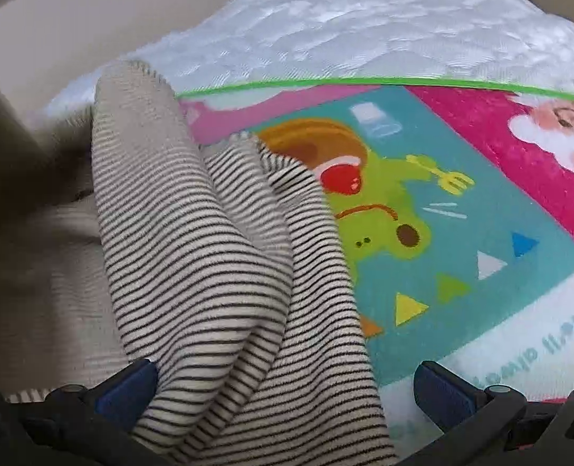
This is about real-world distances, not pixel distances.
Q1. How far is it from pixel (548, 317) over to pixel (313, 67)?
A1. 11.2 inches

Q2. how far is pixel (233, 418) from pixel (212, 408) in real life
A2. 0.4 inches

Q3. Give the depth of pixel (503, 414) relative to the camera.
A3. 2.8 inches

Q4. Pick the nearer of pixel (212, 408) and pixel (313, 67).
A4. pixel (212, 408)

Q5. For the log: distance between pixel (386, 388) and pixel (503, 414)?
A5. 2.7 inches

Q6. Please tell me the depth of pixel (548, 317) as seen from the camera.
A6. 5.3 inches

Q7. So how far away from us is pixel (233, 418) in this picture?
A7. 5.2 inches

Q8. distance from camera to pixel (107, 207)?
A8. 5.6 inches

